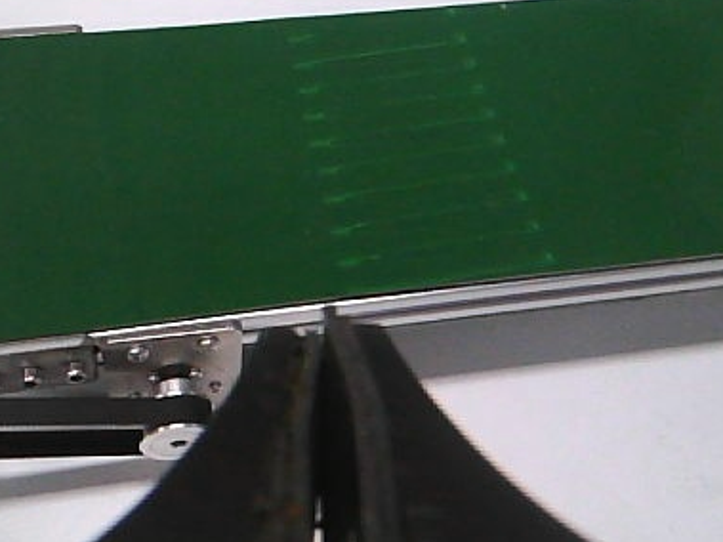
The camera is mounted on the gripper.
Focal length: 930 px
Say the depth of pixel <624, 252>. [centimeters] Roughly is fine.
36
Guess how far pixel <702, 336> is from the lens. [centimeters] Roughly is fine.
43
which one is more distant pixel <472, 453> or pixel <523, 287>
pixel <523, 287>
Could you estimate how far pixel <119, 14> is from the camera? [centimeters] Roughly is fine.
50
how far away is pixel <119, 14> from pixel <523, 287>
[centimeters] Roughly is fine.
28
Can you estimate how far pixel <479, 193> is from pixel <472, 453>? [centimeters] Roughly is fine.
29
Camera-to-pixel <479, 193> range? [centimeters] Roughly is fine.
37
What's the range from the camera to pixel <630, 98>? [centimeters] Roughly is fine.
40
